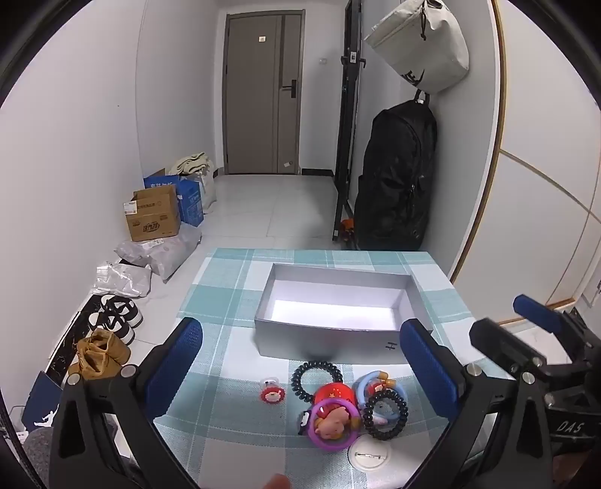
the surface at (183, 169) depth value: 124.4 cm
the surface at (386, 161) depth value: 50.1 cm
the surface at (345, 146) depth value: 98.4 cm
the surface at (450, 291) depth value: 33.4 cm
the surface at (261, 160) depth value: 239.3 cm
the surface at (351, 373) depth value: 22.6 cm
